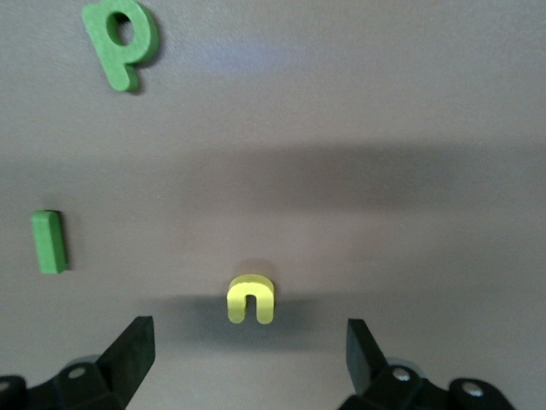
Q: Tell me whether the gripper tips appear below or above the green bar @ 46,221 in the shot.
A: below
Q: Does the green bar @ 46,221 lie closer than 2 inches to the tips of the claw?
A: no
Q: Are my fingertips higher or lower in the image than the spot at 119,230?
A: lower
